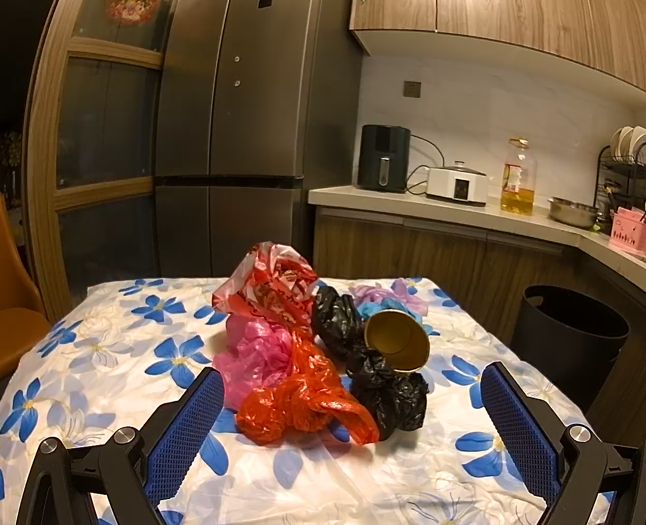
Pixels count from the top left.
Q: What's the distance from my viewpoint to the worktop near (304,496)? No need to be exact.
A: 207 mm
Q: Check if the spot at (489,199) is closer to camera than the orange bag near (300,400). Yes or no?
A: no
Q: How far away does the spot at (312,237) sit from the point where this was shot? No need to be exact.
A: 1201 mm
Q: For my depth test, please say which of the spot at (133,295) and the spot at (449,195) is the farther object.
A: the spot at (449,195)
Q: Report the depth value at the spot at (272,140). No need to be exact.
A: 992 mm
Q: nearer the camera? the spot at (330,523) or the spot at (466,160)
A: the spot at (330,523)
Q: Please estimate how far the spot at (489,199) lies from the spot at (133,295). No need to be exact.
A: 1453 mm
